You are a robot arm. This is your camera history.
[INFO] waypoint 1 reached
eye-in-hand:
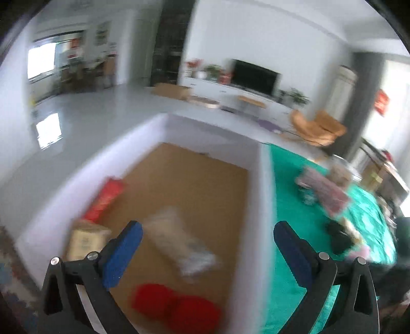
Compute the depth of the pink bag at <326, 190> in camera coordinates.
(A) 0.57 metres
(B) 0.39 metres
B

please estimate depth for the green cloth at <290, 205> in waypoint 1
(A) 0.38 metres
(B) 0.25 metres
A

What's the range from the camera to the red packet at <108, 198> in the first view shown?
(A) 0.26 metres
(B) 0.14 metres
A

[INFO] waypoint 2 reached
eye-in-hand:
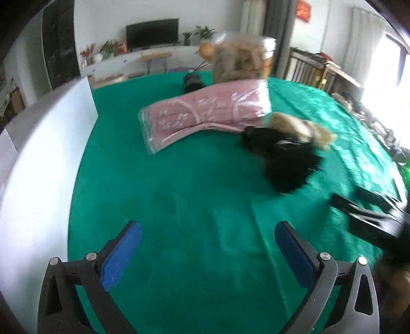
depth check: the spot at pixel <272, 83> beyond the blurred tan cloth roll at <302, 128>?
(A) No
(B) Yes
B

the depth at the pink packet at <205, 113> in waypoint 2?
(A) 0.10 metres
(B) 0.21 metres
B

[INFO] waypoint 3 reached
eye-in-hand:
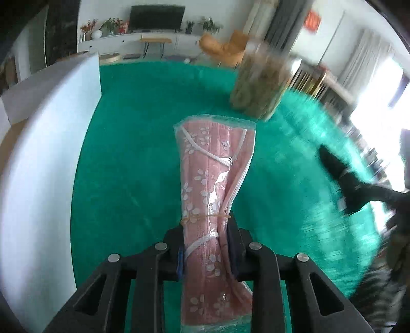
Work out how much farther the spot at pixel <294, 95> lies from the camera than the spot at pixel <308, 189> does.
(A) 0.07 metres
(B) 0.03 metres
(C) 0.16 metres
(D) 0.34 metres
D

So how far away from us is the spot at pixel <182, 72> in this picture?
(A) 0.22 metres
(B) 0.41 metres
B

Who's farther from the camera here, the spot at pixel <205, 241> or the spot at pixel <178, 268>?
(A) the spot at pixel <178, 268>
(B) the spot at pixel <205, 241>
B

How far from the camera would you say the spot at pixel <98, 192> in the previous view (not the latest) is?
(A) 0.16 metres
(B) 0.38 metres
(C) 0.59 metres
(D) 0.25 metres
A

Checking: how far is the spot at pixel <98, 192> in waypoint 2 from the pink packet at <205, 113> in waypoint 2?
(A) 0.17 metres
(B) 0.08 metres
A

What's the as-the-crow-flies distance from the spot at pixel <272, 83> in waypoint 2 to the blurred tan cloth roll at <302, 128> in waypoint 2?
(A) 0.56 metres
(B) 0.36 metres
B

